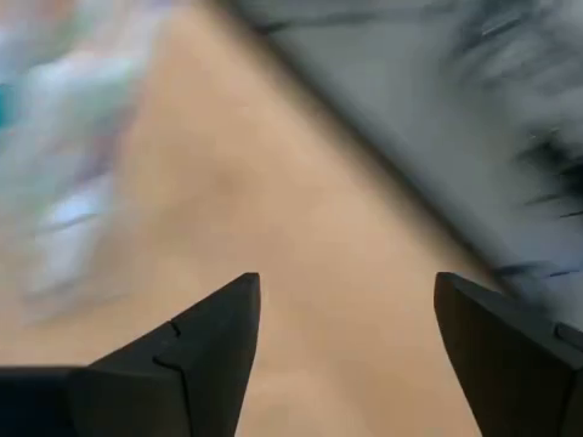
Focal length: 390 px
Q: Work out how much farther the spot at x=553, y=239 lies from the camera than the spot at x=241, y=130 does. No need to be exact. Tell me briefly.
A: By about 132 cm.
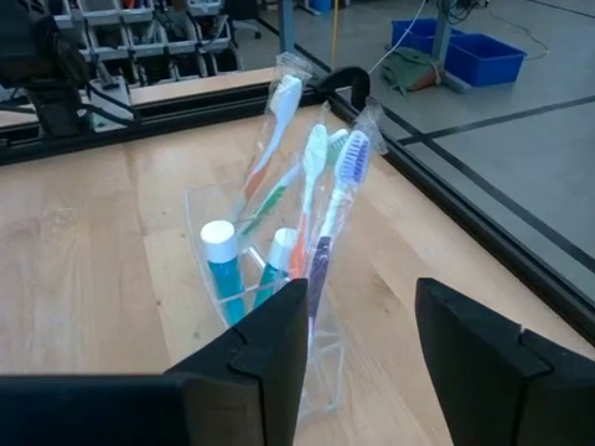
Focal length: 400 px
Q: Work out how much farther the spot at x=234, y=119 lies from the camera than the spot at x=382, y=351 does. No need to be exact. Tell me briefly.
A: By about 30 cm.
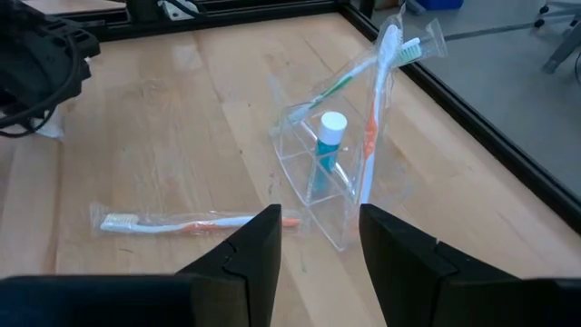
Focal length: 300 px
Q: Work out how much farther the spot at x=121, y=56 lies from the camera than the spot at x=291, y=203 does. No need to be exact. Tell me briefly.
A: By about 14 cm.
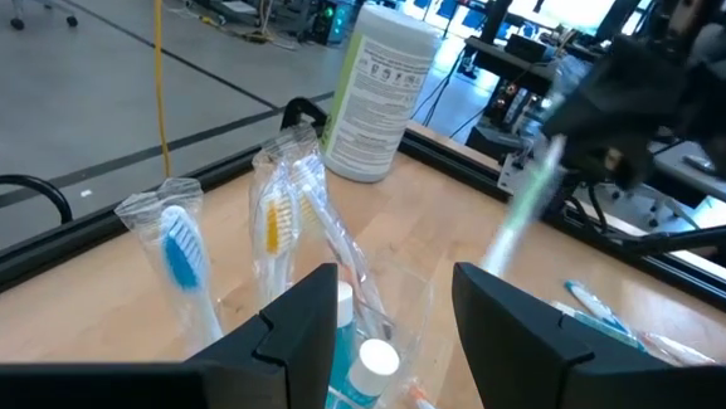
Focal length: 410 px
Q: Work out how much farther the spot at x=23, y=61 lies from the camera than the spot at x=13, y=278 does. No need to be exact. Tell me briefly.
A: By about 200 cm.
